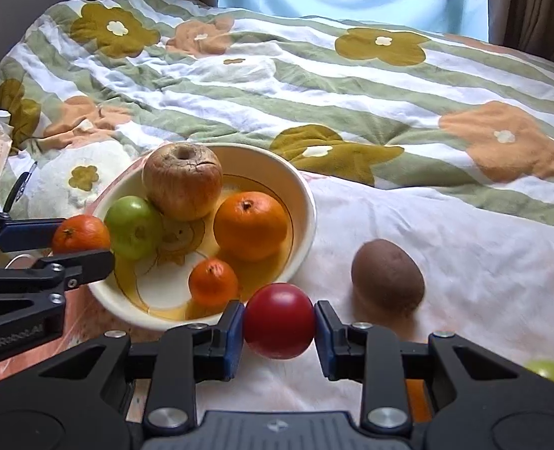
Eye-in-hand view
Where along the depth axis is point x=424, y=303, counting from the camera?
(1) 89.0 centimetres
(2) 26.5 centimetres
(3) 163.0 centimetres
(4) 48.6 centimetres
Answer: 2
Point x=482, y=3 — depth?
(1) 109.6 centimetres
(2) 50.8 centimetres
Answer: 1
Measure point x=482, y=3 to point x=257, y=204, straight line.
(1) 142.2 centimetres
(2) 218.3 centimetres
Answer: 1
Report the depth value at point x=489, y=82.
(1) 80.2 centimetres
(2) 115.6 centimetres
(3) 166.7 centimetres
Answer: 1
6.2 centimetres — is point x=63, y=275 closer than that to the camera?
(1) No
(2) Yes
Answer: 1
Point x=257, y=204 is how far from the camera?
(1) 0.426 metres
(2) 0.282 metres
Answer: 2
